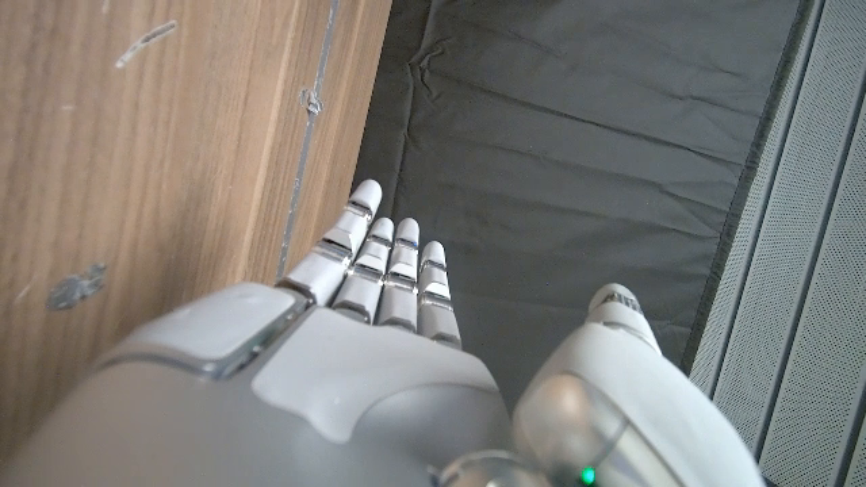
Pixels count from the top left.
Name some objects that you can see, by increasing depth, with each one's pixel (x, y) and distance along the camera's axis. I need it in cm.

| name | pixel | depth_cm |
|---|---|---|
| dark grey fabric sheet | [556, 152] | 63.3 |
| grey perforated panel | [776, 135] | 68.1 |

